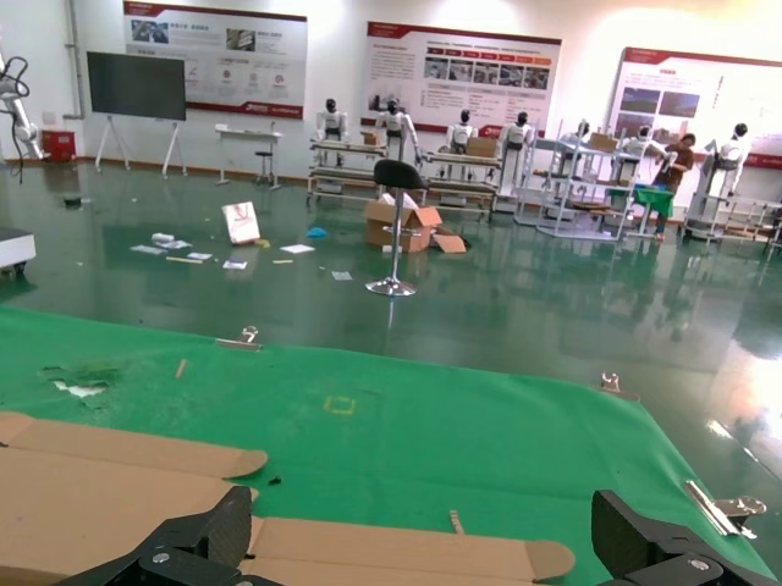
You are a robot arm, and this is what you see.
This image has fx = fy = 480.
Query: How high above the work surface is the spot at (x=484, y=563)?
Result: Approx. 0.000m.
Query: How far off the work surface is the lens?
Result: Approx. 0.332m.
